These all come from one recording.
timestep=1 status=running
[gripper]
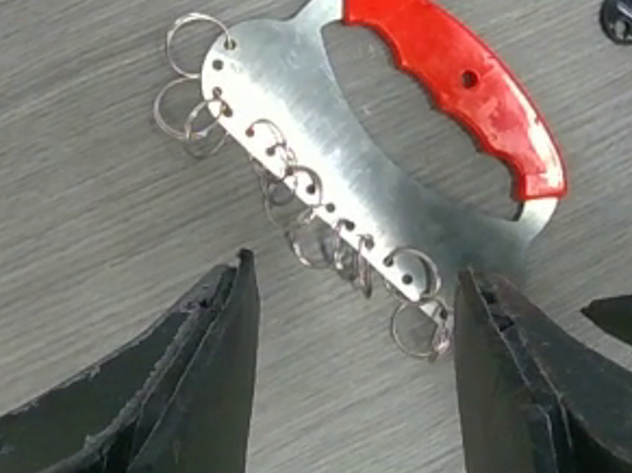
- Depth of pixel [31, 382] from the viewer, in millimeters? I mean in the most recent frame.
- 309 mm
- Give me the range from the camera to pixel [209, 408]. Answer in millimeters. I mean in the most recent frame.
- 105 mm
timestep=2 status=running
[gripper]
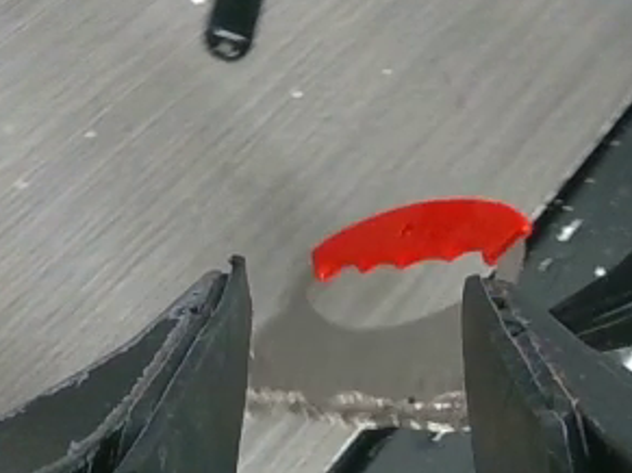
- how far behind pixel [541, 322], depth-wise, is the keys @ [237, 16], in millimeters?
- 276 mm
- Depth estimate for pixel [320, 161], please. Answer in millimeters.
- 393 mm
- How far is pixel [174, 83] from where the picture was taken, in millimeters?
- 374 mm
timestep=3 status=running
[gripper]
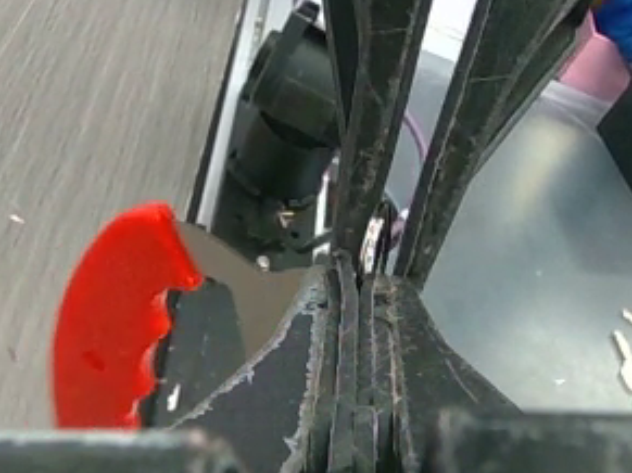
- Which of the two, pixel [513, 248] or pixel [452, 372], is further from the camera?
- pixel [513, 248]
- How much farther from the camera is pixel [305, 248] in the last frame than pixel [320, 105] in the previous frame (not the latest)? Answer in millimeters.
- 184 mm
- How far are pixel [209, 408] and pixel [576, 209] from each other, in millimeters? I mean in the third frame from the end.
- 254 mm
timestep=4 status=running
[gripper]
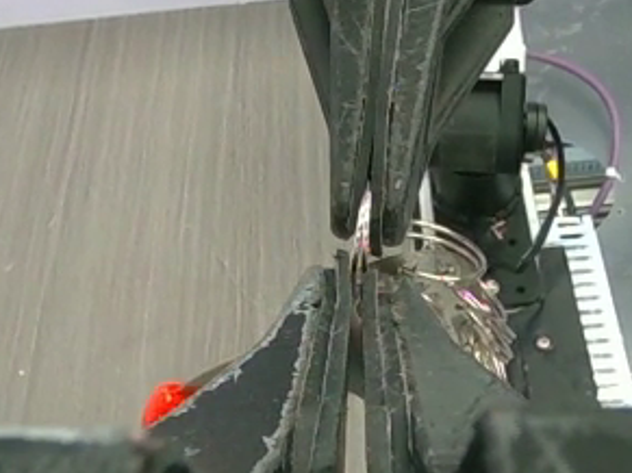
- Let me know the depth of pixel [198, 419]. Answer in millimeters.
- 83 mm
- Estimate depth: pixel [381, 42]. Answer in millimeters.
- 154 mm
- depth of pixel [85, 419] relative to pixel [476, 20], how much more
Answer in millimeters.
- 414 mm
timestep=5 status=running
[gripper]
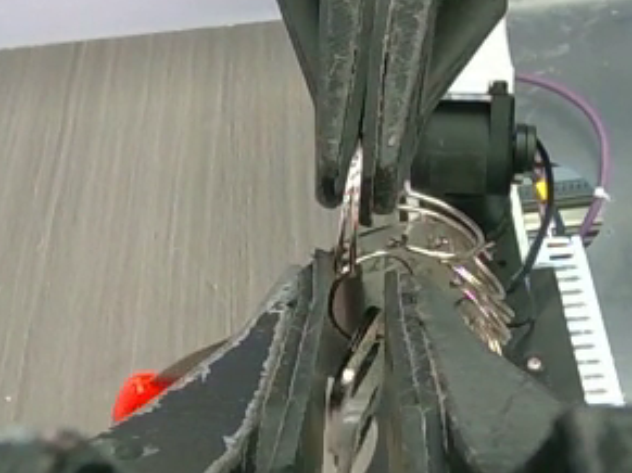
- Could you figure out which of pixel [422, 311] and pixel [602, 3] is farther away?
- pixel [602, 3]
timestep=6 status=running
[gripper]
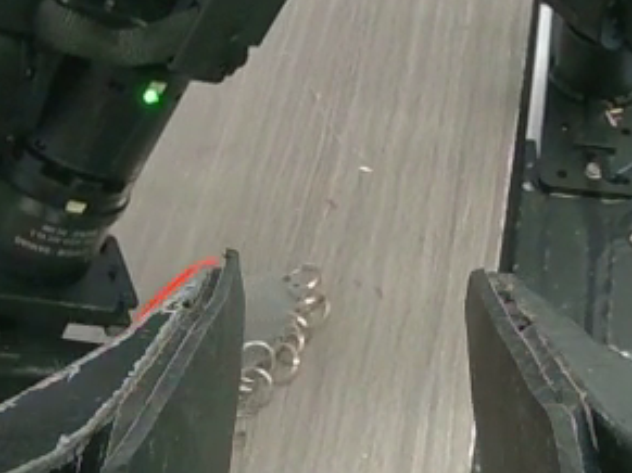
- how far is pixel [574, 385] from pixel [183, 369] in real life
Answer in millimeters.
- 44 mm
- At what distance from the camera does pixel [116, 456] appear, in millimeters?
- 75 mm
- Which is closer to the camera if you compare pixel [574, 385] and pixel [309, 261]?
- pixel [574, 385]
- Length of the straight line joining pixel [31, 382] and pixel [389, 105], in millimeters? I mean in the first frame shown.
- 161 mm
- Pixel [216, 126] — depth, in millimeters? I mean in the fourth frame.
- 742 mm
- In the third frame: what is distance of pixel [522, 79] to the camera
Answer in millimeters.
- 157 mm
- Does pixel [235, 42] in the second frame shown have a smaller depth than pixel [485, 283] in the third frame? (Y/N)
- Y
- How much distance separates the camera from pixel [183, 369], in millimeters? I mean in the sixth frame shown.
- 100 mm
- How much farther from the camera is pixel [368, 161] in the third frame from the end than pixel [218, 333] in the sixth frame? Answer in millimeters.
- 31 mm
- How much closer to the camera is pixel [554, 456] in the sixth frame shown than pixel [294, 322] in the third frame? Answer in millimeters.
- 27 mm
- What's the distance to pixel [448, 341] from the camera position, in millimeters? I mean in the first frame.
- 327 mm
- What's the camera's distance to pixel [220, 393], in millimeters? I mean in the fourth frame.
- 90 mm
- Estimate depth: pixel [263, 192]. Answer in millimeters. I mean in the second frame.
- 381 mm
